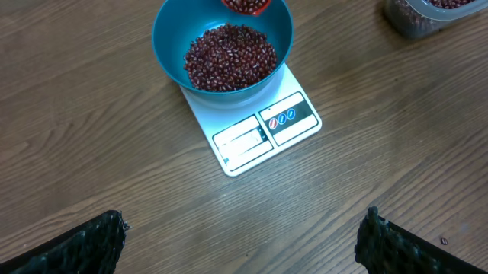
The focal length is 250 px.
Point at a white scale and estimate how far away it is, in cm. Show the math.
Location: (253, 126)
Edge pixels: (204, 133), (299, 85)
Size in the image = √((299 - 204)² + (133 - 85)²) = 106 px
Real size ≈ 15.1 cm
Distance from the camera = focal length · real size / size in the image = 250 · 15.1 / 106 = 35.6 cm
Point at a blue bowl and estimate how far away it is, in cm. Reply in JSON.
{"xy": [187, 17], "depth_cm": 33.6}
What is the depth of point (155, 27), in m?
0.295
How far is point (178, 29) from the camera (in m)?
0.332
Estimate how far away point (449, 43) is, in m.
0.393
